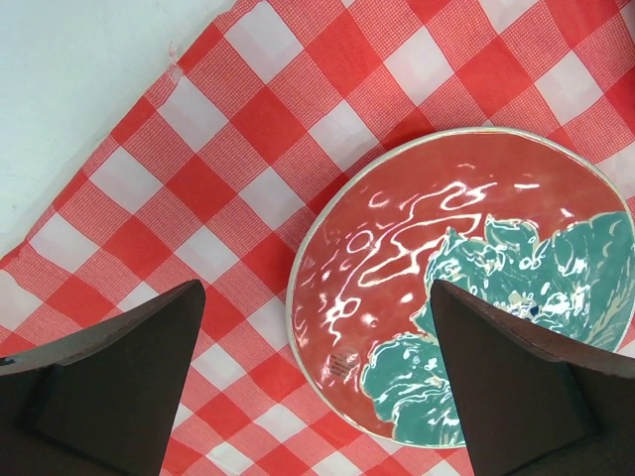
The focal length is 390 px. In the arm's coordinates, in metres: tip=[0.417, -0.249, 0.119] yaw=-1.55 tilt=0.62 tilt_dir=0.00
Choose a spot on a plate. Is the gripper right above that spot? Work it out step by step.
Plate: pixel (492, 210)
Going straight down, the gripper lands at: (315, 239)
Offset right in the picture ≈ 0.107 m
Offset up in the picture ≈ 0.013 m
Picture right, in the arm's axes = (cos(yaw), sin(yaw)) = (cos(-1.55), sin(-1.55)) = (0.021, -1.000)
Picture up, in the arm's axes = (-sin(yaw), cos(yaw)) = (1.000, 0.021)
Move = offset right × picture right + offset up × picture up = 0.107 × (0.021, -1.000) + 0.013 × (1.000, 0.021) = (0.015, -0.107) m
New position = tip + move = (0.417, -0.249) + (0.015, -0.107) = (0.432, -0.356) m
Length of the move = √(0.015² + (-0.107)²) = 0.108 m
Lined up (within 0.02 m)? 0.108 ≥ 0.02, so no
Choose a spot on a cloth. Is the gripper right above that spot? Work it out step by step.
Cloth: pixel (205, 187)
Going straight down, the gripper lands at: (315, 239)
Offset right in the picture ≈ -0.064 m
Offset up in the picture ≈ 0.027 m
Picture right, in the arm's axes = (cos(yaw), sin(yaw)) = (cos(-1.55), sin(-1.55)) = (0.021, -1.000)
Picture up, in the arm's axes = (-sin(yaw), cos(yaw)) = (1.000, 0.021)
Move = offset right × picture right + offset up × picture up = -0.064 × (0.021, -1.000) + 0.027 × (1.000, 0.021) = (0.026, 0.065) m
New position = tip + move = (0.417, -0.249) + (0.026, 0.065) = (0.443, -0.184) m
Length of the move = √(0.026² + 0.065²) = 0.070 m
Lined up (within 0.02 m)? 0.070 ≥ 0.02, so no
